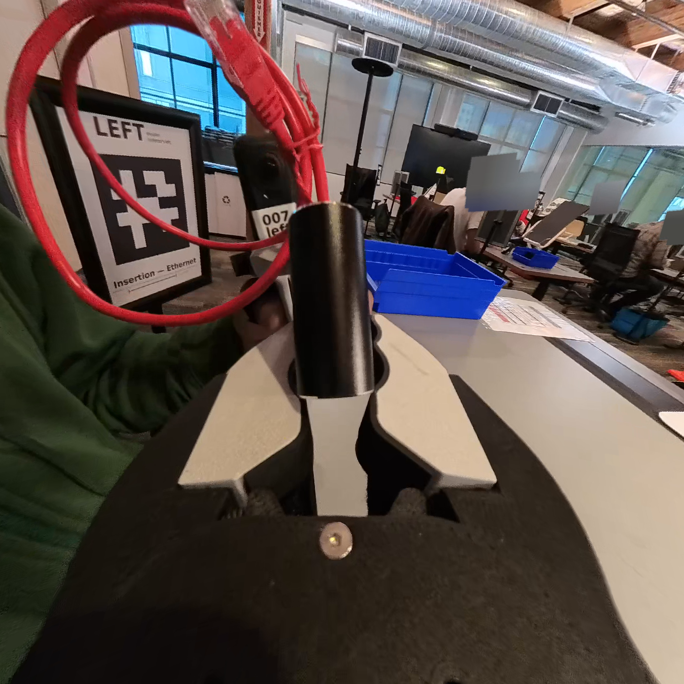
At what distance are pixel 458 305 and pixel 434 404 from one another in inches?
24.12

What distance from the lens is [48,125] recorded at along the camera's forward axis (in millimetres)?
327

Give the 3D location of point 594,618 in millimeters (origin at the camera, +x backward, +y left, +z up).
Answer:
(-44, -39, -43)

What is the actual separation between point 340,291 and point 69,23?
136 millimetres

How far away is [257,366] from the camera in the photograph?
9.7cm

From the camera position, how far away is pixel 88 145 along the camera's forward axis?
0.146 metres

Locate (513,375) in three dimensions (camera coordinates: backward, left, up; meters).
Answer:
(-0.504, -0.301, -0.059)

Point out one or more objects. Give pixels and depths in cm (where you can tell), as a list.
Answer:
- blue plastic bin [425, 285]: 58.7 cm
- printed paper sheet [529, 318]: 75.3 cm
- small white printed sticker [274, 224]
- grey table [518, 407]: 43.2 cm

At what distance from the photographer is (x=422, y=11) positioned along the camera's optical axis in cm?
355.3

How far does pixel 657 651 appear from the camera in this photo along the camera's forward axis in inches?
8.48

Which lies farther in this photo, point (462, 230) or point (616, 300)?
point (616, 300)

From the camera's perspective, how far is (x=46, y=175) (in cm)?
189.8

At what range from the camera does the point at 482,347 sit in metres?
0.571

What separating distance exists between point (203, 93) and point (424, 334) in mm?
6024

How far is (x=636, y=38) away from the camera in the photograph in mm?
3943

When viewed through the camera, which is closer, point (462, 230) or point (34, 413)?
point (34, 413)

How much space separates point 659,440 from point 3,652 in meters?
0.704

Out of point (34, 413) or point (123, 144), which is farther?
point (123, 144)
